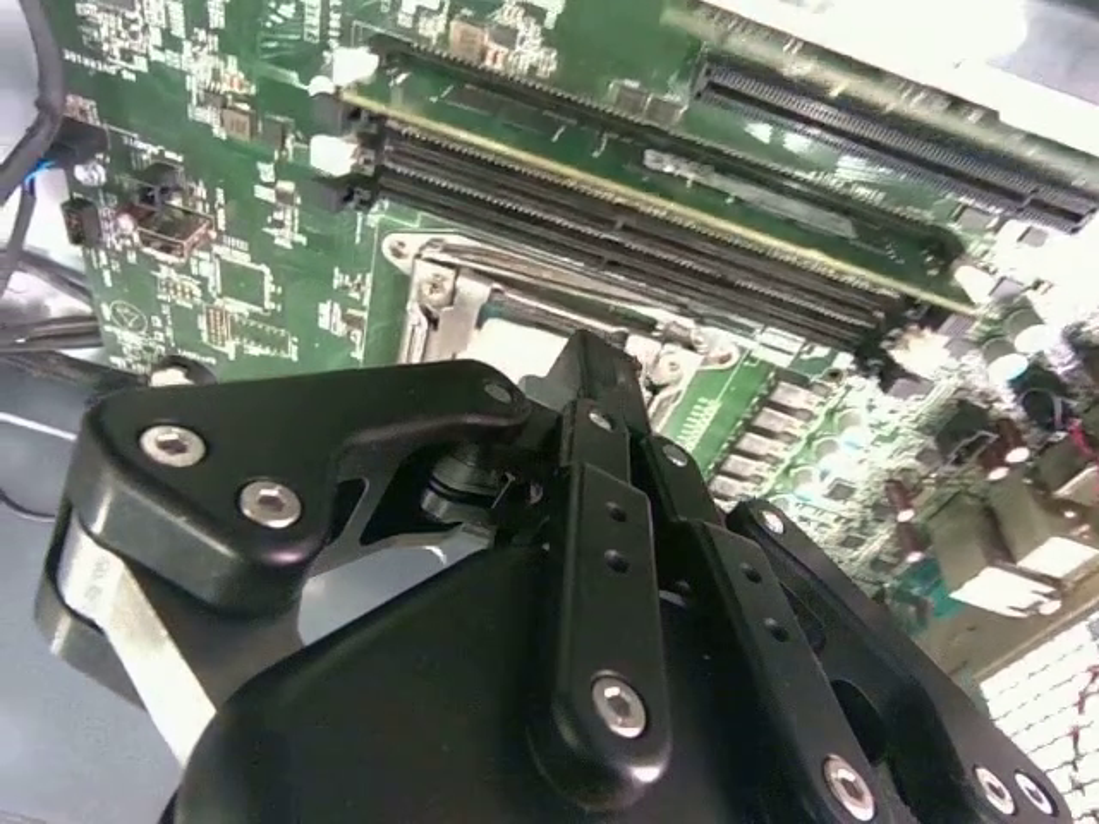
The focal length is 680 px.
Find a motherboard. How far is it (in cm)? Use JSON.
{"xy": [826, 253], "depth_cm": 13.6}
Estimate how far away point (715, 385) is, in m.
0.202
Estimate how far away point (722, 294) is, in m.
0.177
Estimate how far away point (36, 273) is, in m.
0.231
